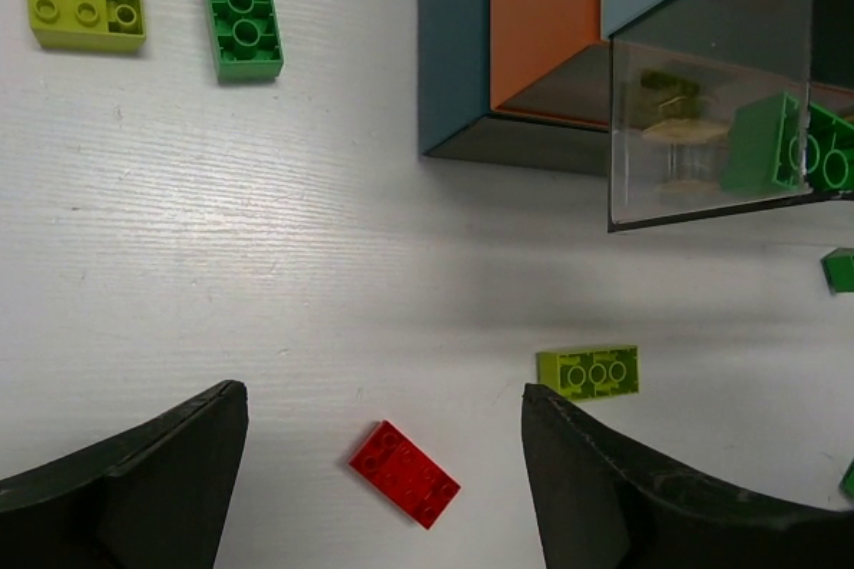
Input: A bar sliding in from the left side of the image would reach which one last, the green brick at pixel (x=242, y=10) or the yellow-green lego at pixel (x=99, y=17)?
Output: the green brick
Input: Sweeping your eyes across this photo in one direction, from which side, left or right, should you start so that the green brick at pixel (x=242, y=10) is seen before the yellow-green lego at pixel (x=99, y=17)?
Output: right
